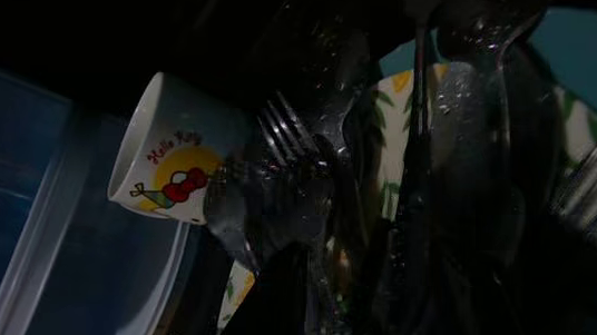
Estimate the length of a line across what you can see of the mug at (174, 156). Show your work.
Physical size ~ 8.1 cm
Edges: (146, 214), (205, 94)
Size in the image = sqrt((205 - 146)**2 + (214 - 94)**2) = 134 px
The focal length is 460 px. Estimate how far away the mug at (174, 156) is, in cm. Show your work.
Depth = focal length * physical size / size in the image = 460 * 8.1 / 134 = 27.8 cm
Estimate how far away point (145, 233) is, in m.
0.344
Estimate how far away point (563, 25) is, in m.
0.115
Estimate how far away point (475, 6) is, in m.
0.135
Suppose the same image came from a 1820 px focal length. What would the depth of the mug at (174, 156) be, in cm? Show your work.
Depth = focal length * physical size / size in the image = 1820 * 8.1 / 134 = 110.0 cm
